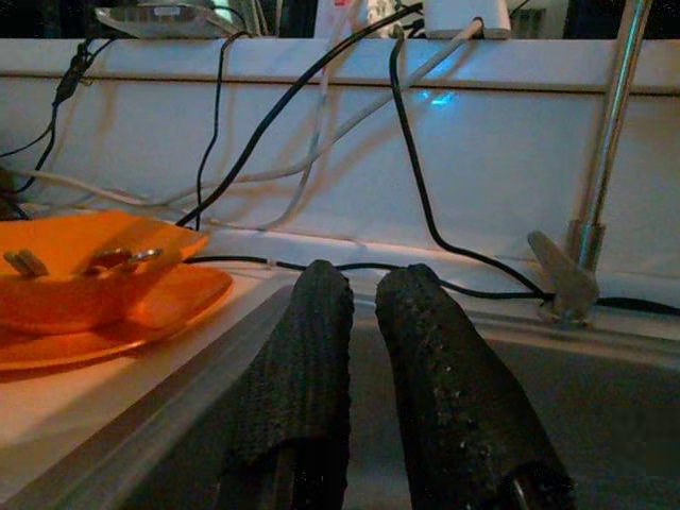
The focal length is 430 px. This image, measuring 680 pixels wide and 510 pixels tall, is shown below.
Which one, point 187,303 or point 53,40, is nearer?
point 187,303

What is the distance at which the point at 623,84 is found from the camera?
1.061 feet

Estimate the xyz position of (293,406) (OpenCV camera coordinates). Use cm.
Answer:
(-0.6, 2.2, 6.0)

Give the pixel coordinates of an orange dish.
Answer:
(73, 283)

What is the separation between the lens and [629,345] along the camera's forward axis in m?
0.34

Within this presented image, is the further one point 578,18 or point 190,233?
point 578,18

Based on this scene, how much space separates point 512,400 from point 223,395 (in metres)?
0.22

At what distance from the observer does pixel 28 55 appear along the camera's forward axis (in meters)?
0.50

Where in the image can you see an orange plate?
(122, 312)

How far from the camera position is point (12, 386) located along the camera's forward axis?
0.790ft

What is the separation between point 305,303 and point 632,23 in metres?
0.36

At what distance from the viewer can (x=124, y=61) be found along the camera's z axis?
47.0cm

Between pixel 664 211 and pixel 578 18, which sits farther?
pixel 578 18

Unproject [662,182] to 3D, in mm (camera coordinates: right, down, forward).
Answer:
(287, -63, 372)

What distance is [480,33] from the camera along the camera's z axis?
35.6cm

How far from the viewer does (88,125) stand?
0.51 m

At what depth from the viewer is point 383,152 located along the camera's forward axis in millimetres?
421

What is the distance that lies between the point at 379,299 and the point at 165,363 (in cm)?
22.5

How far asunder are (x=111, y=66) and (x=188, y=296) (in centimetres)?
31.3
